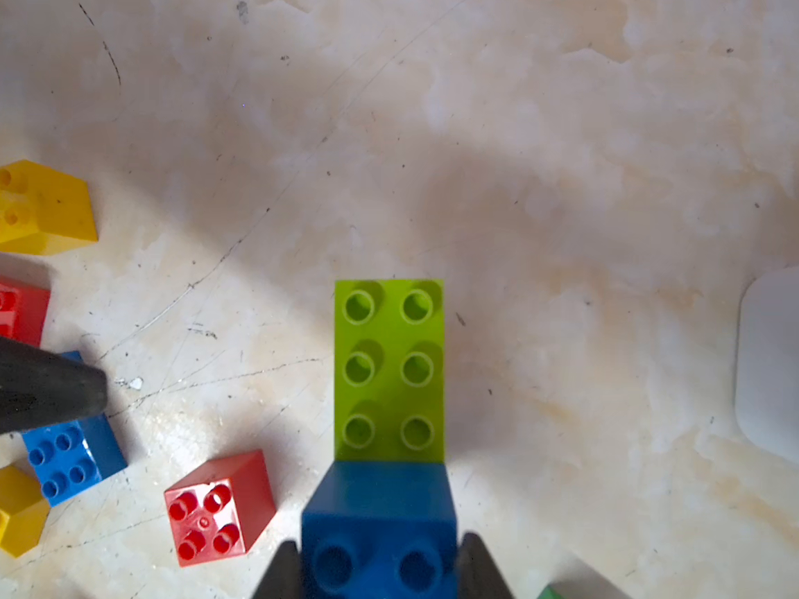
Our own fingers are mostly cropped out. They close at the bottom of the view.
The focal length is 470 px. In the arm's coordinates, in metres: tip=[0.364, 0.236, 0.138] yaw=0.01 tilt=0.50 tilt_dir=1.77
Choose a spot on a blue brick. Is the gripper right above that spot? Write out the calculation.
Blue brick: pixel (377, 516)
Going straight down, the gripper lands at: (369, 574)
Error right in the image ≈ 0.002 m
Error up in the image ≈ 0.012 m
Image right, in the arm's axes = (cos(yaw), sin(yaw)) = (cos(0.01), sin(0.01)) = (1.000, 0.010)
Image up, in the arm's axes = (-sin(yaw), cos(yaw)) = (-0.010, 1.000)
Move = error right × image right + error up × image up = 0.002 × (1.000, 0.010) + 0.012 × (-0.010, 1.000) = (0.002, 0.012) m
Goal = tip + move = (0.364, 0.236) + (0.002, 0.012) = (0.366, 0.248) m
Length of the move = √(0.002² + 0.012²) = 0.012 m
Lined up (within 0.02 m)? 0.012 < 0.02, so yes
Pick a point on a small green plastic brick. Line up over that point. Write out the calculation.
Small green plastic brick: pixel (391, 314)
Going straight down, the gripper lands at: (369, 574)
Error right in the image ≈ 0.002 m
Error up in the image ≈ 0.050 m
Image right, in the arm's axes = (cos(yaw), sin(yaw)) = (cos(0.01), sin(0.01)) = (1.000, 0.010)
Image up, in the arm's axes = (-sin(yaw), cos(yaw)) = (-0.010, 1.000)
Move = error right × image right + error up × image up = 0.002 × (1.000, 0.010) + 0.050 × (-0.010, 1.000) = (0.002, 0.050) m
Goal = tip + move = (0.364, 0.236) + (0.002, 0.050) = (0.366, 0.286) m
Length of the move = √(0.002² + 0.050²) = 0.050 m
Already lined up (within 0.02 m)? 0.050 ≥ 0.02, so no
